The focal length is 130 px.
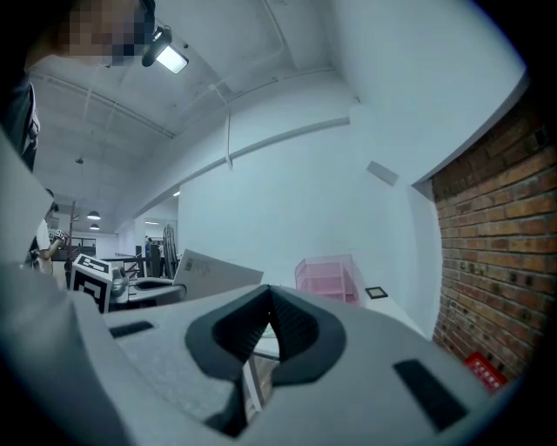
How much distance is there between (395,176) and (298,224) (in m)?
0.741

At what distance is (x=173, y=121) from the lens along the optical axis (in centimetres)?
153.4

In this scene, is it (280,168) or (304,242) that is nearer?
(304,242)

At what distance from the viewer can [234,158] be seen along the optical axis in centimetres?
126.4

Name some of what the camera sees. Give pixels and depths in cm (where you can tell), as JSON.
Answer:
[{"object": "organizer", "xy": [329, 277]}, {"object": "notebook", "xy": [215, 273], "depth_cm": 23.5}]

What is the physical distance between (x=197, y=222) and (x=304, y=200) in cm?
121.0

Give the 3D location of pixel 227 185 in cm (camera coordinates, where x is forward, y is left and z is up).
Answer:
(126.0, 48.8, 38.1)

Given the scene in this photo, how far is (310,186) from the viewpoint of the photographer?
0.962 m

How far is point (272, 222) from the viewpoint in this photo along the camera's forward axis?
1.047 metres

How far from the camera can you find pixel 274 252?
1.021m

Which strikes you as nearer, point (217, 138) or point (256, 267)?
point (256, 267)

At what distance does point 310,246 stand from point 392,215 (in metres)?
0.625

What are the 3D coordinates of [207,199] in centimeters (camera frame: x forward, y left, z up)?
(135.5, 75.8, 26.4)

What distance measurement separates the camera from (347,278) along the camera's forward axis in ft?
2.581

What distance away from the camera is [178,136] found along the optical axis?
176.1 centimetres

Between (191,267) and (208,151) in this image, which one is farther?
(208,151)

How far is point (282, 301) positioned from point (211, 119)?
7.205ft

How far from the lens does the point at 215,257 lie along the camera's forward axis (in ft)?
4.089
